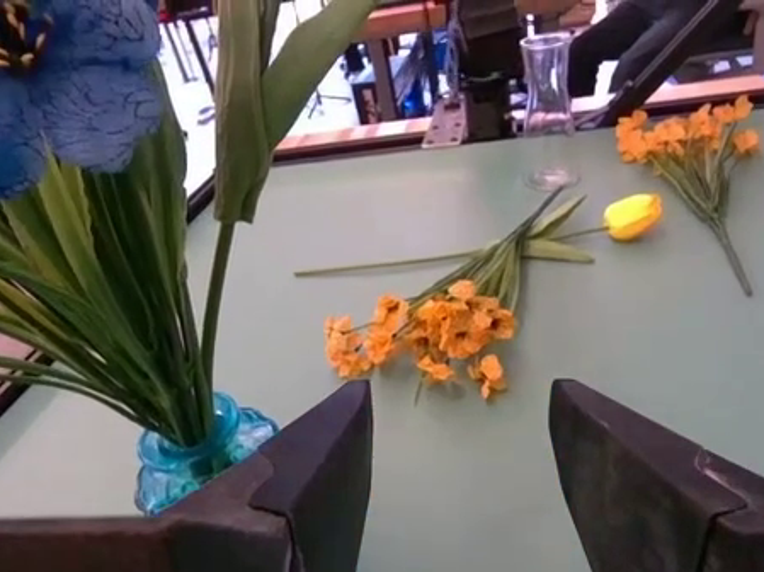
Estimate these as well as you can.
Horizontally, the green stem at (210, 354) is offset from the gripper to the left.
Relative to the jaws, the side-to-side position of the yellow tulip is 174 mm right.
